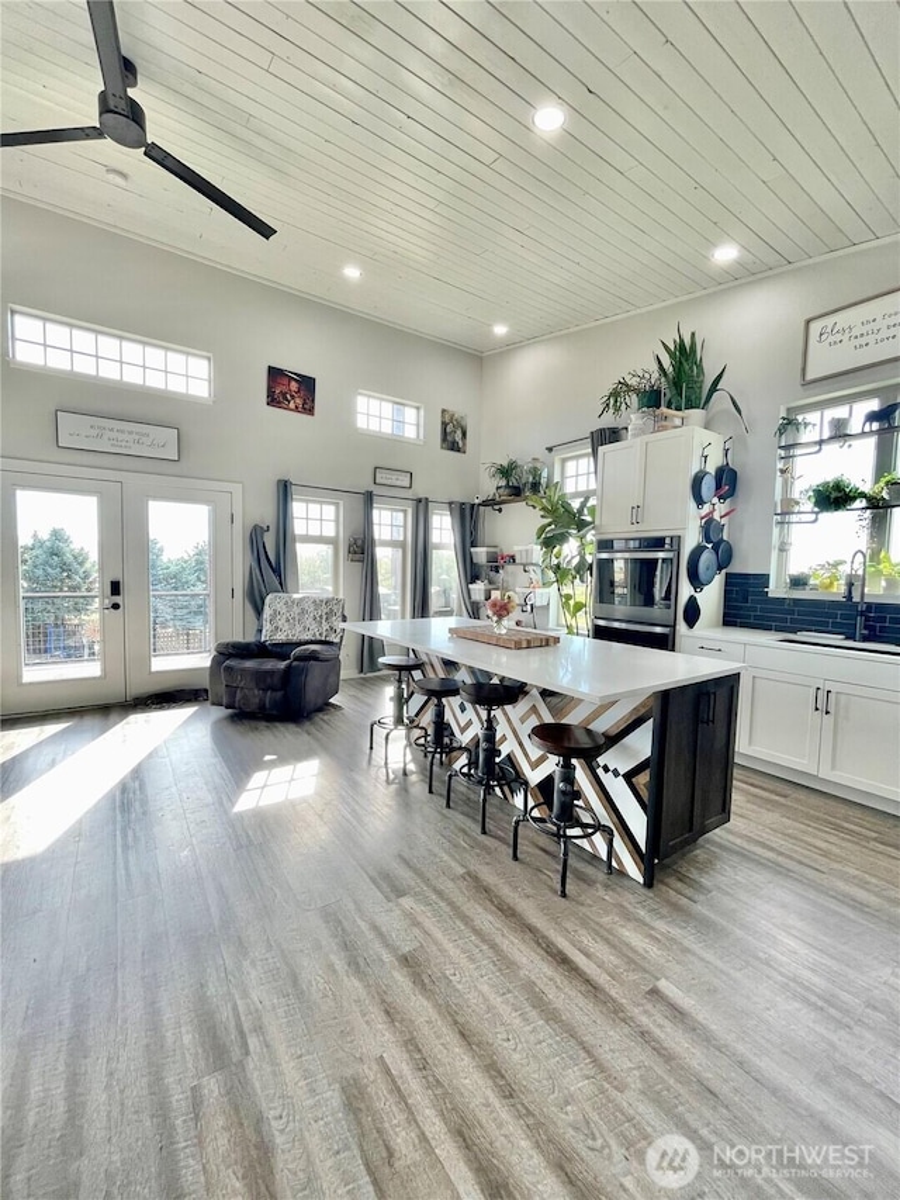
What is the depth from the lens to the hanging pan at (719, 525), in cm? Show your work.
Edges: (715, 506), (715, 544)
Real size across the line of sight ≈ 31.0 cm
Apparent size = 544 - 506 = 38 px
Focal length ≈ 520 px
Depth = focal length · real size / apparent size = 520 · 31.0 / 38 = 424.2 cm
